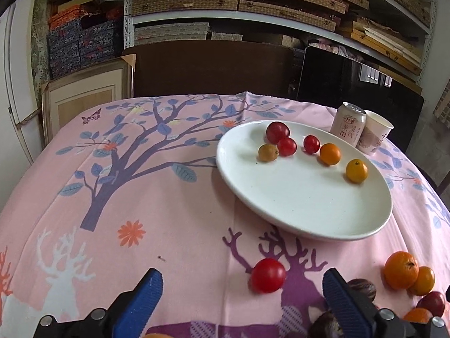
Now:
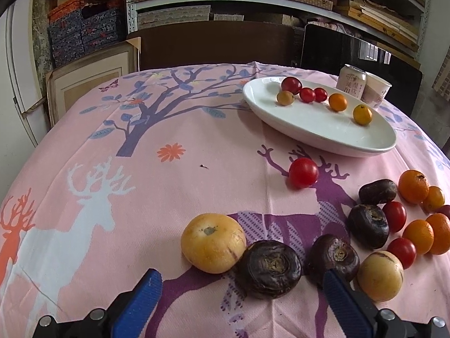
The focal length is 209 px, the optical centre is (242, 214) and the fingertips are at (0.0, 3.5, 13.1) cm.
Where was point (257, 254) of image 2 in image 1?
out of view
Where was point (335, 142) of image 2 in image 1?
[312, 233]
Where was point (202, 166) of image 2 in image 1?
[160, 258]
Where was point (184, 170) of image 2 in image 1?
[141, 261]
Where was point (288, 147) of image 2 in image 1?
[261, 228]
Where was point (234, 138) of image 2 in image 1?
[199, 216]
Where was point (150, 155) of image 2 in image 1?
[111, 234]
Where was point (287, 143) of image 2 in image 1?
[260, 222]
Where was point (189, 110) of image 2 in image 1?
[158, 168]
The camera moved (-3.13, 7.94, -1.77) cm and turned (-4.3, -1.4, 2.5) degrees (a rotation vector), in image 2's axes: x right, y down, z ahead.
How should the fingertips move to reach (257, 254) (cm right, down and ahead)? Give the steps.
Same point in image 1: out of view, so can't triangulate
Estimated depth ≈ 13.2 cm
Right of the camera = (x − centre x) × depth ÷ focal length = (257 − 242) × 13.2 ÷ 209 = 0.9 cm
Down from the camera = (y − centre y) × depth ÷ focal length = (254 − 214) × 13.2 ÷ 209 = 2.5 cm
From the fingertips = (right, down, depth) − fingertips = (0.9, 2.5, 13.2) − (0.0, 3.5, 13.1) = (0.9, -1.0, 0.1) cm
If I closed now, would that point be between the fingertips? yes
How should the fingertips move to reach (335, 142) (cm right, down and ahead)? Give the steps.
Same point in image 1: (312, 233)
Lens distortion: too large to triangulate
Estimated depth ≈ 20.0 cm
Right of the camera ≈ 10.0 cm
Down from the camera ≈ -7.8 cm
From the fingertips = (right, down, depth) − fingertips = (10.0, -7.8, 20.0) − (0.0, 3.5, 13.1) = (10.0, -11.3, 6.9) cm
If I closed now, would that point be between the fingertips? no
